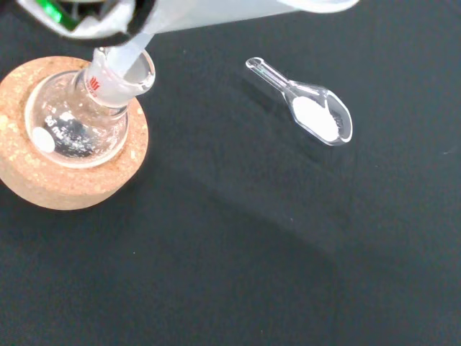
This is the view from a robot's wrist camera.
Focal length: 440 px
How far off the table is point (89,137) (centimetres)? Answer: 4 centimeters
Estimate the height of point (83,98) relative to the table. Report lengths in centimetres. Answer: 6 centimeters
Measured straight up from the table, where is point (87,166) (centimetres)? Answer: 3 centimeters
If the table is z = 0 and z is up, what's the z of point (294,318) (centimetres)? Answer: 0 centimeters
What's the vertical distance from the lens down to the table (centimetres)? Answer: 25 centimeters
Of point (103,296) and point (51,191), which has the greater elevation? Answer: point (51,191)
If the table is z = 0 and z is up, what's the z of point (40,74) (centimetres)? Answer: 3 centimeters
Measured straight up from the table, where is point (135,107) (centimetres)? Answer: 3 centimeters
